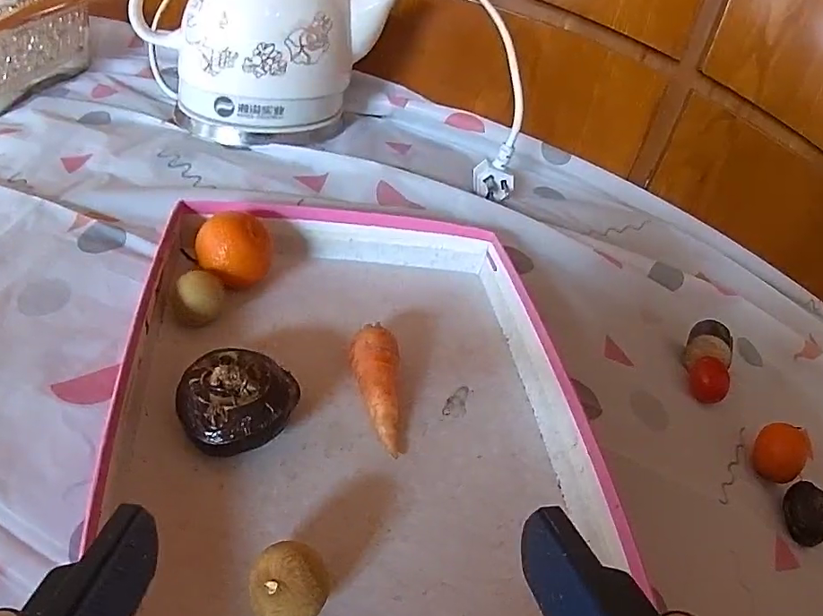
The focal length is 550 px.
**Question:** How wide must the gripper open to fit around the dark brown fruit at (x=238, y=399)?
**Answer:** 0.045 m.

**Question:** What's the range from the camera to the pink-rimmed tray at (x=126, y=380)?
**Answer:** 0.200 m.

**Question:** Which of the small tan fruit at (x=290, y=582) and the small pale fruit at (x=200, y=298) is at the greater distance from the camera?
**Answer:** The small pale fruit.

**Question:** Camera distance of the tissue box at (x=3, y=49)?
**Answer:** 0.384 m.

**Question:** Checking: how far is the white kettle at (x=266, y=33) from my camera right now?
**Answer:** 0.352 m.

